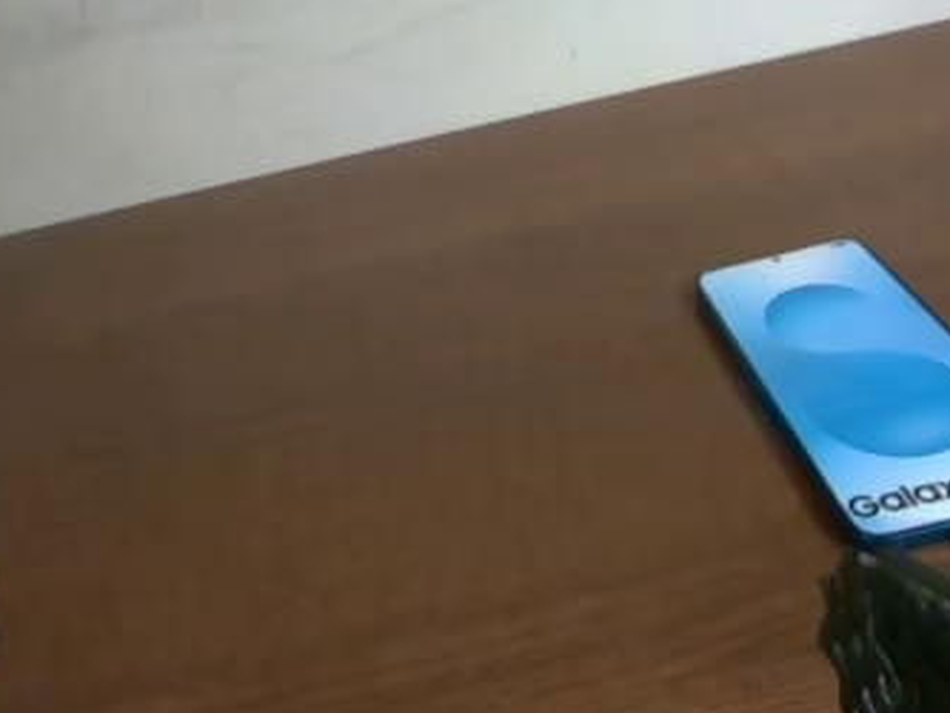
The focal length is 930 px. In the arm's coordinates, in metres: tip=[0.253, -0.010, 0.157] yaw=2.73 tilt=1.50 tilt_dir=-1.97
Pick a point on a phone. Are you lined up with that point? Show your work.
Phone: at (937, 457)
Spot straight below the gripper: below the image
Gap right in the image ≈ 0.135 m
Gap up in the image ≈ 0.163 m
Image right, in the arm's axes = (cos(yaw), sin(yaw)) = (cos(2.73), sin(2.73)) = (-0.916, 0.400)
Image up, in the arm's axes = (-sin(yaw), cos(yaw)) = (-0.400, -0.916)
Move = gap right × image right + gap up × image up = 0.135 × (-0.916, 0.400) + 0.163 × (-0.400, -0.916) = (-0.189, -0.095) m
Goal = tip + move = (0.253, -0.010) + (-0.189, -0.095) = (0.064, -0.105) m
Distance to move = √((-0.189)² + (-0.095)²) = 0.212 m
Lined up (within 0.02 m)? 0.212 ≥ 0.02, so no
